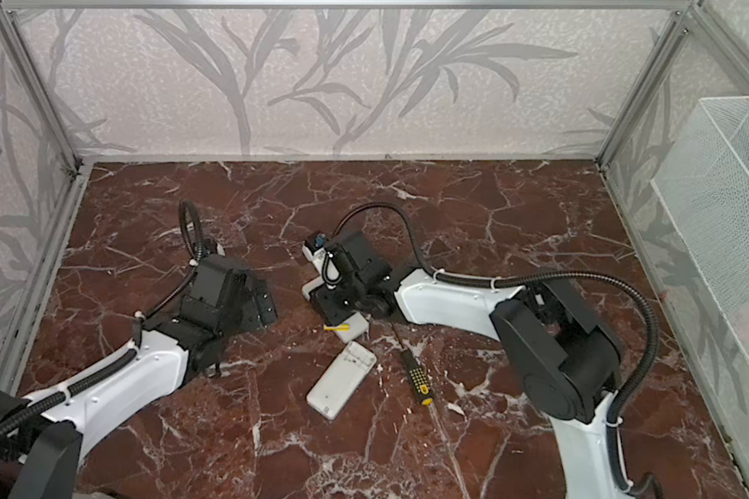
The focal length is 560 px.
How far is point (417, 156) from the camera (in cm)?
128.4
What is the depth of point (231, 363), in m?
0.946
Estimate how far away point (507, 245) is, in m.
1.107
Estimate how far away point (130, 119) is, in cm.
121.3
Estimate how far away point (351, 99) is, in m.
1.177
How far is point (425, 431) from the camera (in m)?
0.874
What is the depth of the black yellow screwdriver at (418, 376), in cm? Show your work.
Endpoints: (406, 348), (431, 405)
True span ≈ 9.9 cm
Span in pixels = √((431 - 406)² + (405 - 348)²) = 62 px
Distance from the camera = focal length · true span / span in pixels = 560 · 9.9 / 62 = 89.4 cm
